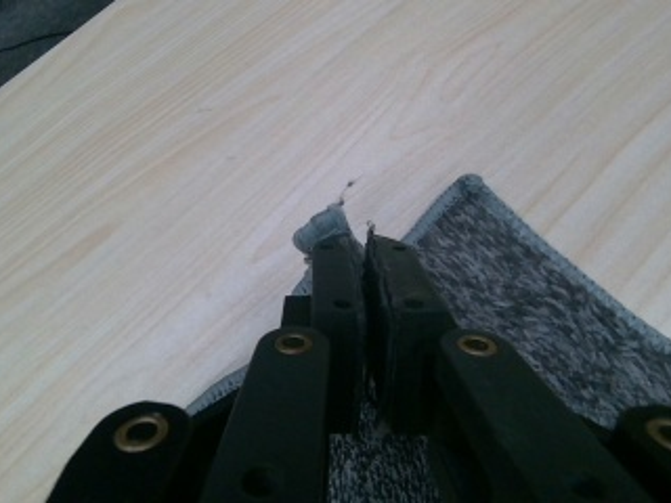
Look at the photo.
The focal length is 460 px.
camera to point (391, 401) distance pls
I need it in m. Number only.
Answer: 0.081
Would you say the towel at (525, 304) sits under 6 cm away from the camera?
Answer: No
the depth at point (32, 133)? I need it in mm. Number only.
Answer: 210
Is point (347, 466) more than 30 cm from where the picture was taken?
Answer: No
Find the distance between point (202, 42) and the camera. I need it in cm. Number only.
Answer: 21.5
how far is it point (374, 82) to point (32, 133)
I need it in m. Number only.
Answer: 0.163
